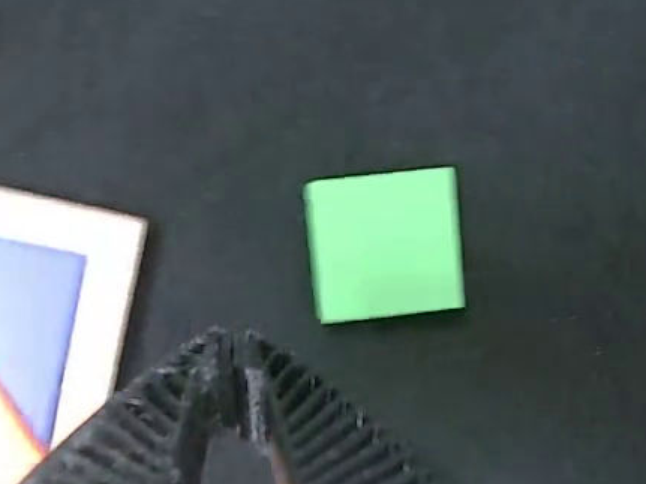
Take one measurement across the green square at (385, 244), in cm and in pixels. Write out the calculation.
Real span ≈ 3.6 cm
Opposite edges: (378, 174), (393, 317)
Span in pixels = √((393 − 378)² + (317 − 174)²) = 144 px
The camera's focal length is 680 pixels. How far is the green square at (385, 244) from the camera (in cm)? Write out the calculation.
Distance = focal length × real span ÷ span in pixels = 680 × 3.6 ÷ 144 = 17.0 cm
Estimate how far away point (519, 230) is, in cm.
17.8
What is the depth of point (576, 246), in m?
0.178
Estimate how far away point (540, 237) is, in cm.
17.8
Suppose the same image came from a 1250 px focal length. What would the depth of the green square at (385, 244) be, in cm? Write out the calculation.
Distance = focal length × real span ÷ span in pixels = 1250 × 3.6 ÷ 144 = 31.2 cm
